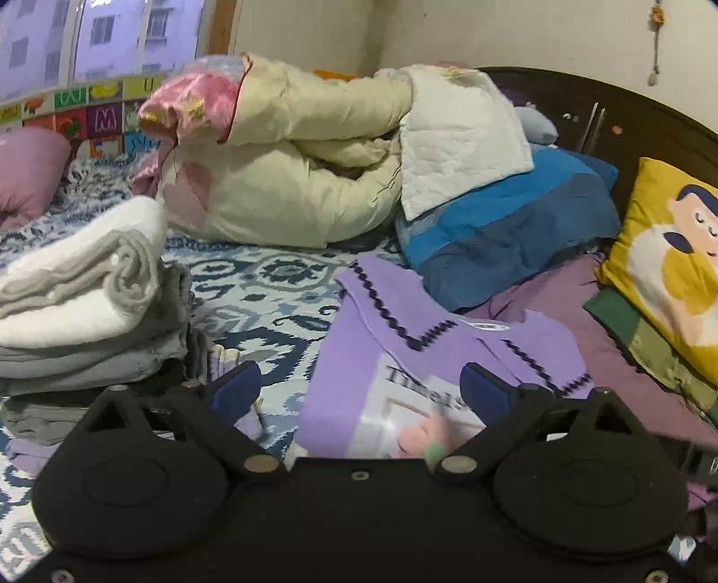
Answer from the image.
<question>Distance of the point at column 269, row 217 relative to the point at column 575, row 396? Use millimetres. A rough figure will do.</question>
<answer>536</answer>
<question>Could you estimate how far the point at column 116, row 251 is from the camera? Use millimetres. A rough figure will do.</question>
<answer>179</answer>
<question>What's the depth of the point at column 146, row 357 in this frame? Use millimetres. A rough figure will do.</question>
<answer>207</answer>
<question>How much farther from the camera is the point at column 269, row 217 than the point at column 100, row 238? Use millimetres. A rough figure will do.</question>
<answer>395</answer>
<question>Give the 3D distance separating the point at column 387, row 87 and the point at column 116, row 251. Use millimetres. A rough figure will do.</question>
<answer>594</answer>
<question>Which is the more distant of the point at column 387, row 87 and the point at column 396, row 389?</question>
<answer>point at column 387, row 87</answer>
